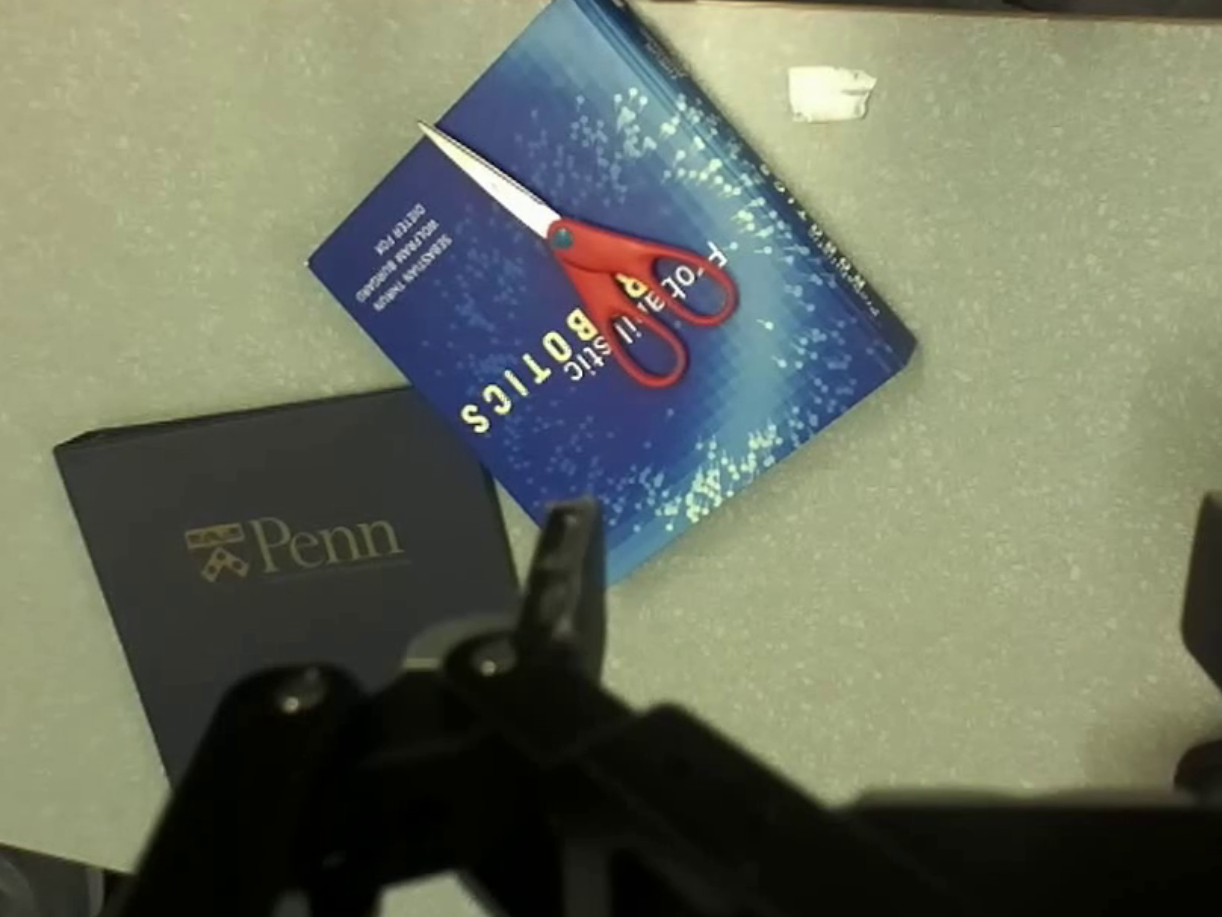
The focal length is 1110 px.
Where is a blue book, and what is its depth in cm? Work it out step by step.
Pixel: (635, 410)
Endpoints: (447, 112), (760, 471)
Size in pixels = √((760 − 447)² + (471 − 112)²) = 476 px
Real size ≈ 23.6 cm
Distance = focal length × real size / size in pixels = 1110 × 23.6 / 476 = 55.0 cm
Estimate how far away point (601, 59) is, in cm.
52.0
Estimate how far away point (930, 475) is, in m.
0.57
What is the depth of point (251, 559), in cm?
68.3
